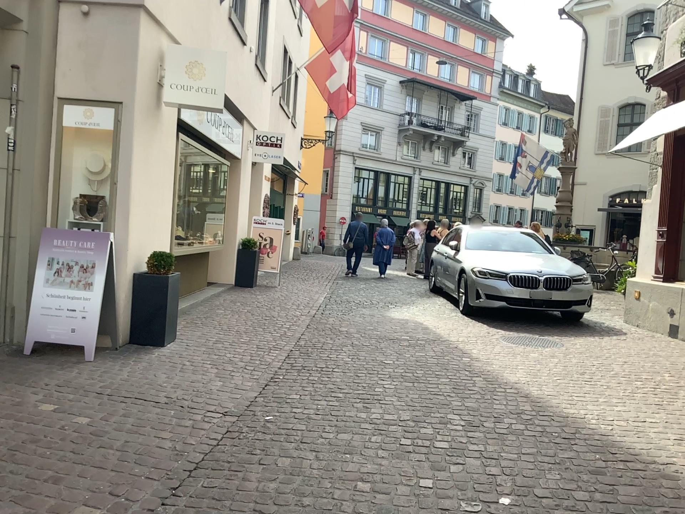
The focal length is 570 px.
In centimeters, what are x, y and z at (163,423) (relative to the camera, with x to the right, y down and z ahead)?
(-113, 107, 369)

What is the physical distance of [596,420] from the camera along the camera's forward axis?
13.1 feet

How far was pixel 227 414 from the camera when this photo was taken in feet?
12.9

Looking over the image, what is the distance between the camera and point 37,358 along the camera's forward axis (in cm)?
489

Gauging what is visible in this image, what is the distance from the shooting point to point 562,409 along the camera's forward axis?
4.21 m

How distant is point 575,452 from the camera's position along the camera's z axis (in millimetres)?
3412

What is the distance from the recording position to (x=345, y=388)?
4.67 meters

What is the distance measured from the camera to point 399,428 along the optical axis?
12.4ft

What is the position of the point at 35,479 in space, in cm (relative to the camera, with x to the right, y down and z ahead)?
(-150, 110, 283)

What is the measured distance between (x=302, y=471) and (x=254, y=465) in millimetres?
275

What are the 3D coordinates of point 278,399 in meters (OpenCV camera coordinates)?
(-0.45, 1.08, 4.34)

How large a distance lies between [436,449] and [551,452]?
0.68 meters

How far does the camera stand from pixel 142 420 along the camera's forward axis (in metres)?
3.70

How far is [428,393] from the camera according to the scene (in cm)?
458
